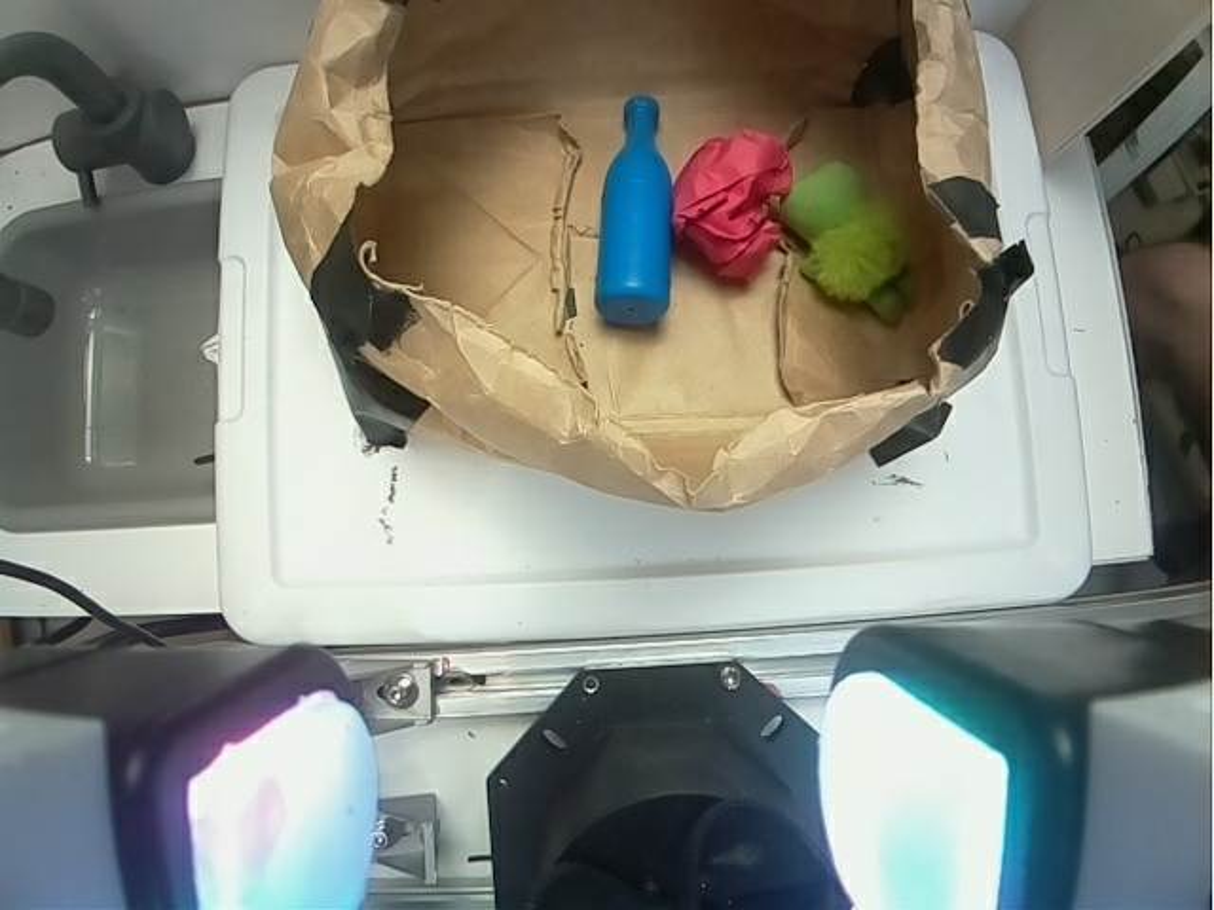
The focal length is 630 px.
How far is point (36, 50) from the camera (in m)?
0.238
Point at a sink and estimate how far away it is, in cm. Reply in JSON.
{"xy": [107, 382], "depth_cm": 33.9}
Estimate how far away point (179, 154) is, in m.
0.319
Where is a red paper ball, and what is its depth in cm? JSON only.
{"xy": [735, 203], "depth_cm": 25.9}
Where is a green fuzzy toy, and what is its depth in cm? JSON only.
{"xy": [850, 241], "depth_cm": 26.8}
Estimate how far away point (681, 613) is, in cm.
28.3
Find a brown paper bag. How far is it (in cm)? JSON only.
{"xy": [475, 408], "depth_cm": 18.1}
